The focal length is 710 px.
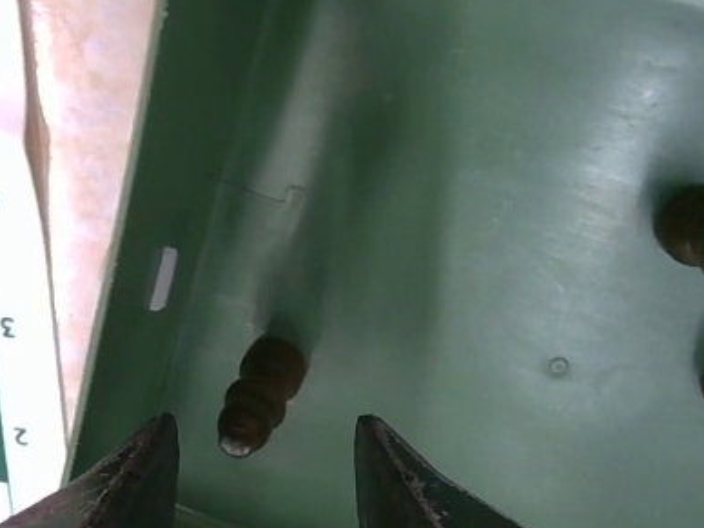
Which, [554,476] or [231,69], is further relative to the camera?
[554,476]

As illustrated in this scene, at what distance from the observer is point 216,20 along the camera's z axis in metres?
0.129

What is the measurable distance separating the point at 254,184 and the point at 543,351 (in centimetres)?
8.3

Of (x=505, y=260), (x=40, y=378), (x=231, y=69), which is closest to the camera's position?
(x=231, y=69)

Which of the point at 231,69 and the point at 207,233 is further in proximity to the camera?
the point at 207,233

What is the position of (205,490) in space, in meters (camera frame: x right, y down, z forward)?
(-0.044, 0.068, 0.206)

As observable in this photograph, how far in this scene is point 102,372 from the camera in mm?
128

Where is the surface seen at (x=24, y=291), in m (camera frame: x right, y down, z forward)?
(-0.093, 0.007, 0.194)

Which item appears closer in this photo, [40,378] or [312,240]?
[312,240]

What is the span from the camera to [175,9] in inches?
4.17

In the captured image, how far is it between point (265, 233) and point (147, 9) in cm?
5.9

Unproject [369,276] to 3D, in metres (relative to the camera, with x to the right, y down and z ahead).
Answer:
(0.004, 0.003, 0.181)

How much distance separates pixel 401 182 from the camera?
0.174 meters

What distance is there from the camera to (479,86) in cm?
16.5

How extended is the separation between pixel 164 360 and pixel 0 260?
0.183 feet

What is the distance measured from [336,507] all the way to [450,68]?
123mm

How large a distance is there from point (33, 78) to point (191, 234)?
59 mm

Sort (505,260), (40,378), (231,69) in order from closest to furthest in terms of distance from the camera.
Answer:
(231,69) → (505,260) → (40,378)

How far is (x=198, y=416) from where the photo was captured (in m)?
0.199

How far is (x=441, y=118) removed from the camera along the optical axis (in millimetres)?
168

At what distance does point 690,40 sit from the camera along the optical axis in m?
0.159

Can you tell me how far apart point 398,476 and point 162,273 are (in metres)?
0.070

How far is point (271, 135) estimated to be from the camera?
173 mm
